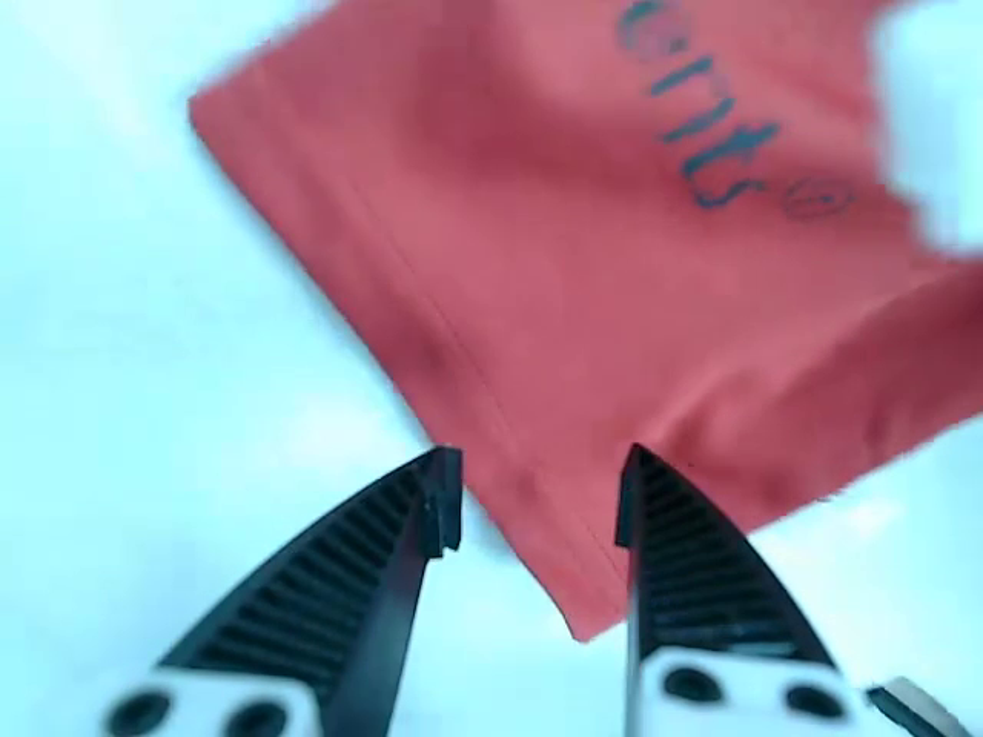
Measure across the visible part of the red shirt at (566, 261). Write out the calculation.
True size ~ 12.1 cm
Edge pixels: (382, 368), (871, 84)
Apparent size = sqrt((871 - 382)**2 + (368 - 84)**2) = 565 px
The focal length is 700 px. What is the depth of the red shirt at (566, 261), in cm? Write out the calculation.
Depth = focal length * true size / apparent size = 700 * 12.1 / 565 = 15.0 cm
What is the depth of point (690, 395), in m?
0.174
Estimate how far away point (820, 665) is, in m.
0.078
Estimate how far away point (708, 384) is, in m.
0.174
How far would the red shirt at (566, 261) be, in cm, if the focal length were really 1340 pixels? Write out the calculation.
Depth = focal length * true size / apparent size = 1340 * 12.1 / 565 = 28.7 cm
